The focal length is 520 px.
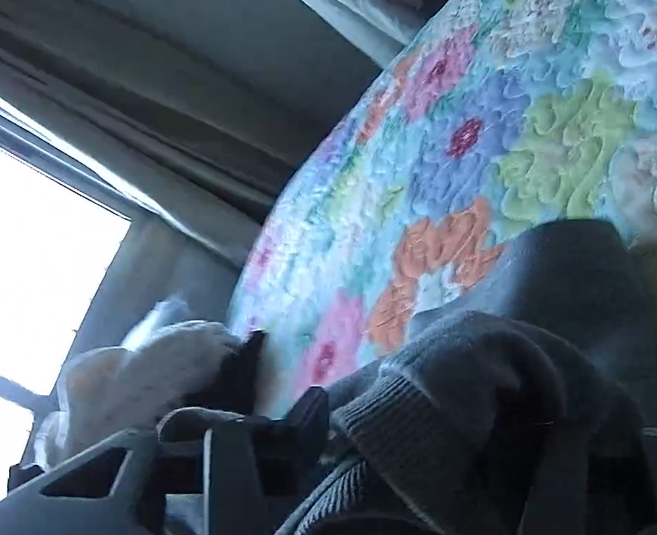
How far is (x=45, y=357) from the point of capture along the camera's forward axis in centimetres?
134.1

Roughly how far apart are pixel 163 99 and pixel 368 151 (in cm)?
98.1

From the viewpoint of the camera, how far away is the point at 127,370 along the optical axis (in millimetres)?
721

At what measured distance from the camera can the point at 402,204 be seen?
1.814 feet

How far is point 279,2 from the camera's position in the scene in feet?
4.798

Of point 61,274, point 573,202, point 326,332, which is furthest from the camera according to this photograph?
point 61,274

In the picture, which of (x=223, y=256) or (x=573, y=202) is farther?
(x=223, y=256)

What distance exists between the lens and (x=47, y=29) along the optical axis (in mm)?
1433

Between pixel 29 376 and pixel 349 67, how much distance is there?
1312mm

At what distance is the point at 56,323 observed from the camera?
140.0 centimetres

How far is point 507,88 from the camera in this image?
0.452 m

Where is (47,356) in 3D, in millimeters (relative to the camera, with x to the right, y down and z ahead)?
(-807, 244, 1344)

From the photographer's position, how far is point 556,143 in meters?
0.348

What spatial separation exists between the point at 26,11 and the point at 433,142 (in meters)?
1.626

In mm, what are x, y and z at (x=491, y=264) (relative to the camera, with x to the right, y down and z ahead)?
(114, -2, 360)

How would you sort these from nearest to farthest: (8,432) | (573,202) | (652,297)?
(652,297) → (573,202) → (8,432)

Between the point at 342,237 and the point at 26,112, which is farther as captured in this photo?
the point at 26,112

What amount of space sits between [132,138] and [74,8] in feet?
2.147

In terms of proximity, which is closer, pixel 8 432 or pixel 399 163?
pixel 399 163

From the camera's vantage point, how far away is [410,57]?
0.822 meters

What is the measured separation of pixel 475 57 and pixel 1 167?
155.3 centimetres

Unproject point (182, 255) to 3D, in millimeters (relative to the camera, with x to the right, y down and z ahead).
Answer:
(-444, -37, 1576)

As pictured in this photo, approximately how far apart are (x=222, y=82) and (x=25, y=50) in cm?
69.2
